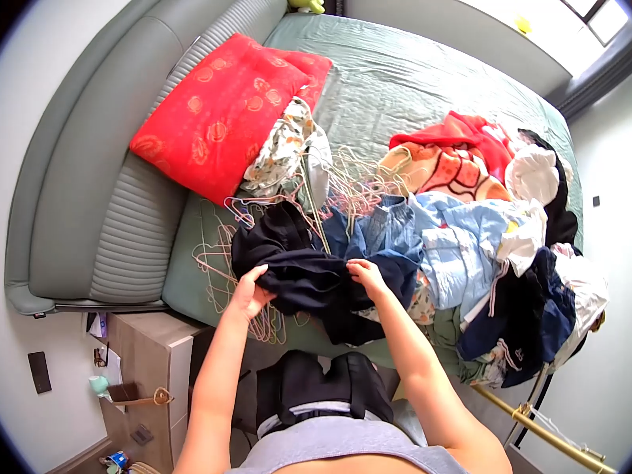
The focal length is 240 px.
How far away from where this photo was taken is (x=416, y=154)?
2.536 feet

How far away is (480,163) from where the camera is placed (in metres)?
0.731

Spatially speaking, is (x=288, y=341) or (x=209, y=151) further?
(x=288, y=341)

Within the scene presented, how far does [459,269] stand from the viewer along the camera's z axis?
2.179ft

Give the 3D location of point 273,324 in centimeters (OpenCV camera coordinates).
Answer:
(-15.1, 30.9, 81.5)

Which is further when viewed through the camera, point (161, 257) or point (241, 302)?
point (161, 257)

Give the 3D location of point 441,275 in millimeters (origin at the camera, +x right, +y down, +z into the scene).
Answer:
(386, 120, 674)

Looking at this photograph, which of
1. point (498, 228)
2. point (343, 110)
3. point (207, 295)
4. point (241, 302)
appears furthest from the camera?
point (343, 110)

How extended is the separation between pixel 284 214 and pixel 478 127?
91.0cm

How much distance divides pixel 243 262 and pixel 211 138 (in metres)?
0.418

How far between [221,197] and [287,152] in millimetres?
281

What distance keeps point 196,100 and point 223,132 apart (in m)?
0.149

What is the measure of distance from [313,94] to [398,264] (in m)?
0.737

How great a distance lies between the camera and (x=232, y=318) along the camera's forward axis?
1.324ft

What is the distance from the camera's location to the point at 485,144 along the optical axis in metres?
0.782

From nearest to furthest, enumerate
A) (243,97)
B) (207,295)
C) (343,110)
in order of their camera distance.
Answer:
(243,97), (207,295), (343,110)

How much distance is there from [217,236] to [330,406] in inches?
28.48

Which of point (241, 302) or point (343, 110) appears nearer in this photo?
point (241, 302)

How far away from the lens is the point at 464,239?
2.232ft

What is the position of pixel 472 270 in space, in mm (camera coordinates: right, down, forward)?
(490, 106, 647)

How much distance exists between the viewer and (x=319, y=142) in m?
0.860

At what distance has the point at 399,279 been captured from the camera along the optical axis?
2.312 feet

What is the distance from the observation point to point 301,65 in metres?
0.855
